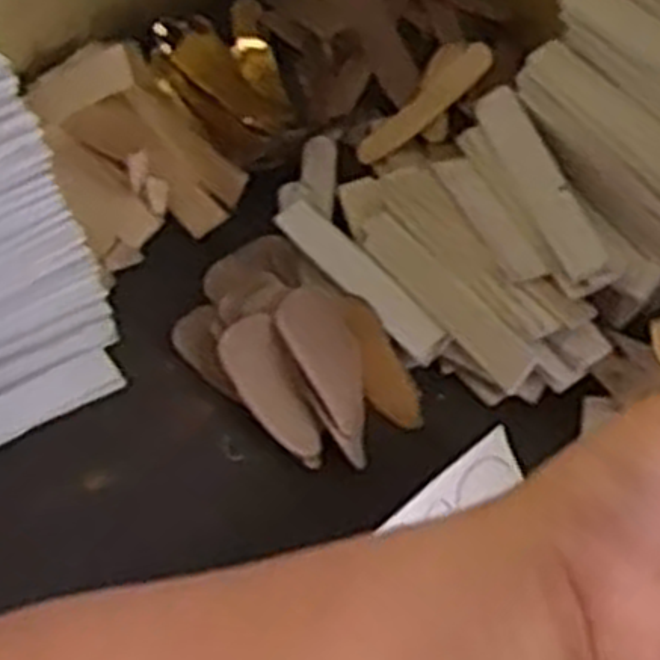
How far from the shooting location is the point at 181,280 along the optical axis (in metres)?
0.57

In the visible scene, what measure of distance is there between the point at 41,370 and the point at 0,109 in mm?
120

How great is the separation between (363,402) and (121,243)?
0.14 metres

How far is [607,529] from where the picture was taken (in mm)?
299

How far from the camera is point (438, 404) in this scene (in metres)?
0.54

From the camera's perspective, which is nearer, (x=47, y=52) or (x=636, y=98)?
(x=636, y=98)

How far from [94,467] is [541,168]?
0.25 meters

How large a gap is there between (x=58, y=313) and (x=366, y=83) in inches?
8.18

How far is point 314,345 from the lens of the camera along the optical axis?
537 millimetres

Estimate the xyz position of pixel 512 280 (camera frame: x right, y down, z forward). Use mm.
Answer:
(83, -23, 531)

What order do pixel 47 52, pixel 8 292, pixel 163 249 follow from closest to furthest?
pixel 8 292
pixel 163 249
pixel 47 52

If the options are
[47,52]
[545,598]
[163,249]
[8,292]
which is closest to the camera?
[545,598]

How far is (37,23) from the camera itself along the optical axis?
622 millimetres

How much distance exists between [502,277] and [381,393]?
7.7 cm

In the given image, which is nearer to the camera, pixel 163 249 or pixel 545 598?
pixel 545 598

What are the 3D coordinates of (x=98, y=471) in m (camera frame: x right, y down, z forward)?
(-0.101, 0.062, 0.522)

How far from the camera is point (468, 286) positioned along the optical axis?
0.54 meters

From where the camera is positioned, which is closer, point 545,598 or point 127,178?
point 545,598

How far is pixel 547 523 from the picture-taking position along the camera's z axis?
1.012 feet

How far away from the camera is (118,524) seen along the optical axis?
513 millimetres

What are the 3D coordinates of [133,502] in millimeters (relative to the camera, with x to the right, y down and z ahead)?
(-85, 75, 517)

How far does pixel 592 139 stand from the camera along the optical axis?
538 millimetres

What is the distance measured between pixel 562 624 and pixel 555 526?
0.98 inches
